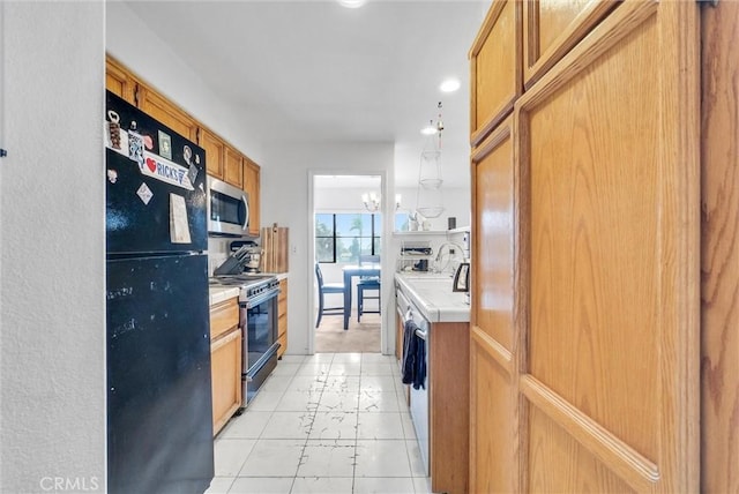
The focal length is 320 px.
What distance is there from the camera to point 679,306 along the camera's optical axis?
42 centimetres

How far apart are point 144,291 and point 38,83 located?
2.53ft

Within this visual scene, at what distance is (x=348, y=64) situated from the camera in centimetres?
206

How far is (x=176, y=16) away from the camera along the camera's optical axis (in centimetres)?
165

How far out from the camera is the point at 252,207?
3.34 meters

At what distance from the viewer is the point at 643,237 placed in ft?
1.62

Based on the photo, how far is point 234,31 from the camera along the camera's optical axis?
5.75 feet

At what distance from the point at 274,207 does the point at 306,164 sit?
609 millimetres

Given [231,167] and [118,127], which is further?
[231,167]

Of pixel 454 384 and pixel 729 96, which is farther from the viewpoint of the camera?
pixel 454 384

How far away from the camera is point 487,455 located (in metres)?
1.13

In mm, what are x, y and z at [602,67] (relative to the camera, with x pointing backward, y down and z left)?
(-580, -329, -427)

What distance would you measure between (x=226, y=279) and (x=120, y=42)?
1680mm

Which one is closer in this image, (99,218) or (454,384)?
(99,218)

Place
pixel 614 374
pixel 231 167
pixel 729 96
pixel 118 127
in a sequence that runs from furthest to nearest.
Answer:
pixel 231 167 > pixel 118 127 > pixel 614 374 > pixel 729 96

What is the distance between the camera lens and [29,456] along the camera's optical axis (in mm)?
530

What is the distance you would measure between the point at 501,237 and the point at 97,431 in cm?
113

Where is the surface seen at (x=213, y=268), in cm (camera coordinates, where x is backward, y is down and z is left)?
(-293, 20, 145)

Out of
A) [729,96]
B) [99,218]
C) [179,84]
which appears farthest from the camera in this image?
[179,84]

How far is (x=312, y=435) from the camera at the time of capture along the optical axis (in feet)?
6.63

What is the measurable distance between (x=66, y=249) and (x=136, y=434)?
84 cm

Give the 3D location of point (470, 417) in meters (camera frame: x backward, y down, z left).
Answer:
(-1.30, 0.70, -0.42)

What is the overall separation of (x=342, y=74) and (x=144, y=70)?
1156mm
